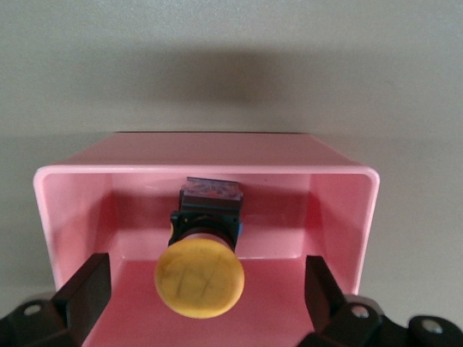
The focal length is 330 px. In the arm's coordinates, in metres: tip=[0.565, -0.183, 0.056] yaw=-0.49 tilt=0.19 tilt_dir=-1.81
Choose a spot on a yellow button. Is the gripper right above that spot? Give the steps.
Yellow button: pixel (200, 277)
Spot straight below the gripper: (210, 263)
Offset right in the image ≈ -0.004 m
Offset up in the image ≈ 0.009 m (as if seen from straight overhead; perspective puts the point's pixel below the landing spot)
Image right, in the arm's axes = (cos(yaw), sin(yaw)) = (cos(-0.49), sin(-0.49)) = (0.882, -0.471)
Image up, in the arm's axes = (-sin(yaw), cos(yaw)) = (0.471, 0.882)
Move = offset right × image right + offset up × image up = -0.004 × (0.882, -0.471) + 0.009 × (0.471, 0.882) = (0.001, 0.010) m
New position = tip + move = (0.565, -0.183) + (0.001, 0.010) = (0.566, -0.173) m
Length of the move = √(0.001² + 0.010²) = 0.010 m
Lined up (within 0.02 m)? 0.010 < 0.02, so yes
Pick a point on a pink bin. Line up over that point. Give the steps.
Pink bin: pixel (76, 193)
Spot straight below the gripper: (210, 263)
Offset right in the image ≈ -0.065 m
Offset up in the image ≈ 0.035 m
Image right, in the arm's axes = (cos(yaw), sin(yaw)) = (cos(-0.49), sin(-0.49)) = (0.882, -0.471)
Image up, in the arm's axes = (-sin(yaw), cos(yaw)) = (0.471, 0.882)
Move = offset right × image right + offset up × image up = -0.065 × (0.882, -0.471) + 0.035 × (0.471, 0.882) = (-0.041, 0.061) m
New position = tip + move = (0.565, -0.183) + (-0.041, 0.061) = (0.524, -0.122) m
Length of the move = √((-0.041)² + 0.061²) = 0.073 m
Lined up before the move (within 0.02 m)? 0.073 ≥ 0.02, so no
